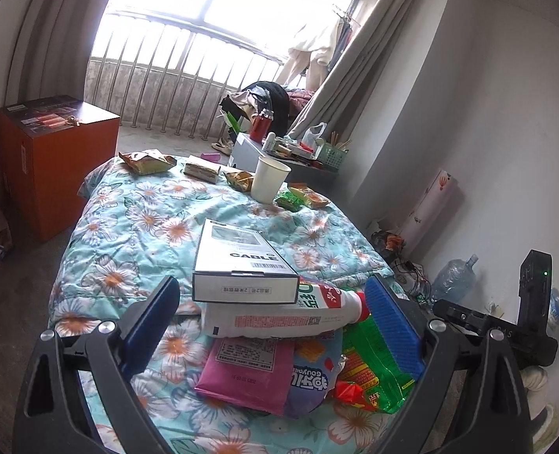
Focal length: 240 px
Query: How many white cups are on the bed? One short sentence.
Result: There is one white cup on the bed.
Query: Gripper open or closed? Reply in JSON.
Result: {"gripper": "open"}
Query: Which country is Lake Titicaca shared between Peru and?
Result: Bolivia
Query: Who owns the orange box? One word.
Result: Unknown
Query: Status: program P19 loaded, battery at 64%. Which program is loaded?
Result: Program P19
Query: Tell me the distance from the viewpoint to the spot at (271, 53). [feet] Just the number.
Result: 6.4
